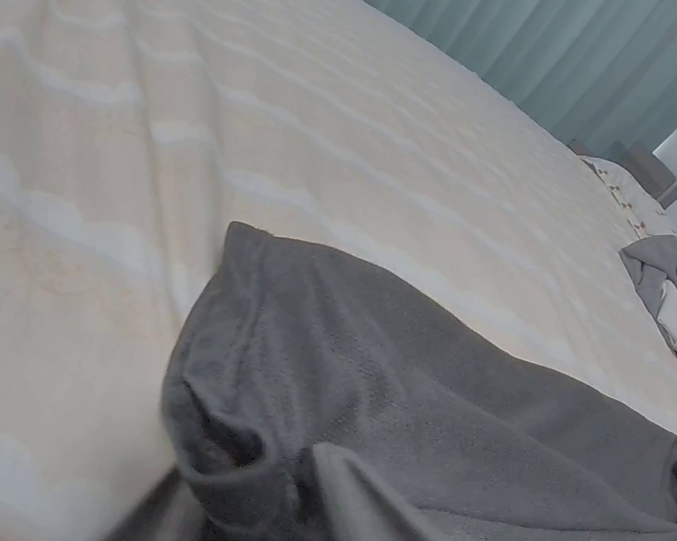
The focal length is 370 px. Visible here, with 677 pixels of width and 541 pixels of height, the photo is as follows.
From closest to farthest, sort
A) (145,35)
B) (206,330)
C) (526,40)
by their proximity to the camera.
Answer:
1. (206,330)
2. (145,35)
3. (526,40)

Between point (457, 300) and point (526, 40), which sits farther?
point (526, 40)

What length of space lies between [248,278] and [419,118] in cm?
32.2

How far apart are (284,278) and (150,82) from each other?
0.14m

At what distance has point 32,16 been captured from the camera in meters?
0.15

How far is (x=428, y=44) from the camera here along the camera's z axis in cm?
94.2

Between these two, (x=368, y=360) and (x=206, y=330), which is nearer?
(x=206, y=330)

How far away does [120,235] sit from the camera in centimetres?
11.1

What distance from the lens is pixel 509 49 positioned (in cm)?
131.2

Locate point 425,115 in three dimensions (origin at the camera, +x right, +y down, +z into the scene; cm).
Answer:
(10.3, -17.4, 40.2)

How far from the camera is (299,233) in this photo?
0.547ft

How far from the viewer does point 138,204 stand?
0.12 m

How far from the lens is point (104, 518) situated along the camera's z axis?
0.07 meters

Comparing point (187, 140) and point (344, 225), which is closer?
point (187, 140)

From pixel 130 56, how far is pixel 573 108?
5.885 ft

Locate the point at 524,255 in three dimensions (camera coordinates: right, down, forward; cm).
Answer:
(15.9, -1.2, 30.5)

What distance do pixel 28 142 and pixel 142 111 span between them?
59 millimetres

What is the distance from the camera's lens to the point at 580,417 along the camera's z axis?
190 mm

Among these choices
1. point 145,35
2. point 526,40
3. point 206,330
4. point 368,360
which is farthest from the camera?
point 526,40

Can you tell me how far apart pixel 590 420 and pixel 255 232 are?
21.9 cm

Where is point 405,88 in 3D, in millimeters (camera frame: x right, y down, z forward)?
(89, -224, 433)

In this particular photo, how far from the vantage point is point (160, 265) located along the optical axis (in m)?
0.12

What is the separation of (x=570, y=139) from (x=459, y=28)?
2.304 feet
